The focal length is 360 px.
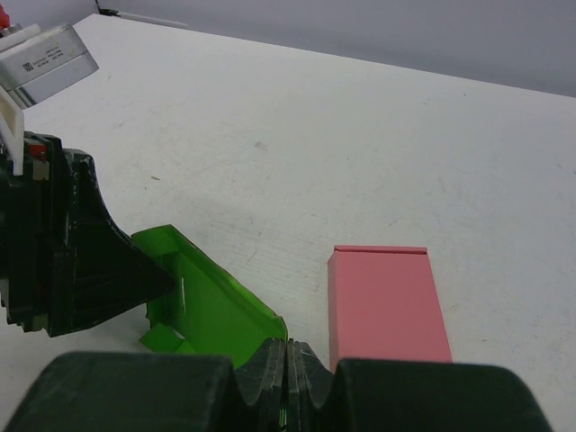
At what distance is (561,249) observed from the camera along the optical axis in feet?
1.01

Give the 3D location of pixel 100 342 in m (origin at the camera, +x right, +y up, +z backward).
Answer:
(-0.141, -0.097, -0.266)

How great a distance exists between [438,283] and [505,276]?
2.27 inches

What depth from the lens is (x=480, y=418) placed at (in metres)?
0.03

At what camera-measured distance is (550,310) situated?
0.908ft

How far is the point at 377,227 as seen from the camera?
322 mm

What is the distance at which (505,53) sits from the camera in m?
0.46

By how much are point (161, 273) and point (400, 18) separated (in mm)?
456

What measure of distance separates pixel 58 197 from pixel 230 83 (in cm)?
31.3

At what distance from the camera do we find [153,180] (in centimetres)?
35.5

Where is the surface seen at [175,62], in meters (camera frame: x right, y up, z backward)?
(-0.147, 0.204, -0.471)

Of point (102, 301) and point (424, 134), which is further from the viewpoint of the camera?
point (424, 134)

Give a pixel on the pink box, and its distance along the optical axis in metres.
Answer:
(387, 301), 0.255 metres

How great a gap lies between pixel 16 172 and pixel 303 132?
28.2 cm

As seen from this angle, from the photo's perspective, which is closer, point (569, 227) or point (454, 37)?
point (569, 227)

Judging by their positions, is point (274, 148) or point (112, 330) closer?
point (112, 330)

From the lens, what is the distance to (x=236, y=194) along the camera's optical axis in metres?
0.34

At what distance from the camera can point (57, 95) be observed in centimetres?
43.4
